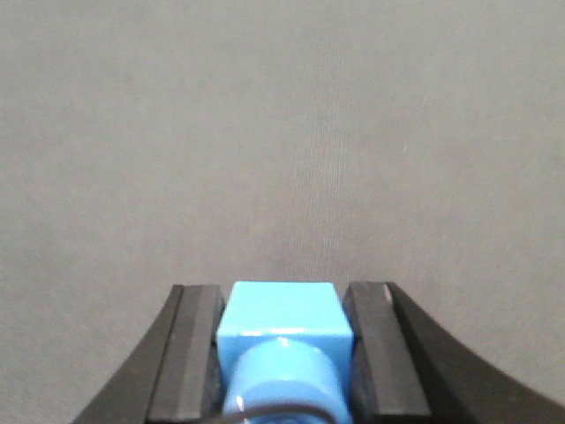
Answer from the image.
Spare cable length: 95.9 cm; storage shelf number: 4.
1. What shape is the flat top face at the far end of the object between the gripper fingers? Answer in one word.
Rectangular
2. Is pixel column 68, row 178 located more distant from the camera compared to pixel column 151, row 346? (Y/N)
Y.
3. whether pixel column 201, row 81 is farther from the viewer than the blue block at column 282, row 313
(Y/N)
Y.
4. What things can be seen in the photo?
A blue object and dark gripper fingers
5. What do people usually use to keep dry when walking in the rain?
An umbrella or raincoat
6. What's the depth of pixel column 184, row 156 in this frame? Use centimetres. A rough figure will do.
44 centimeters.
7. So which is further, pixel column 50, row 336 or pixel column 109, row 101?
Pixel column 109, row 101.
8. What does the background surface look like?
It is a plain, flat grey surface.
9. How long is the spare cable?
95.9 cm
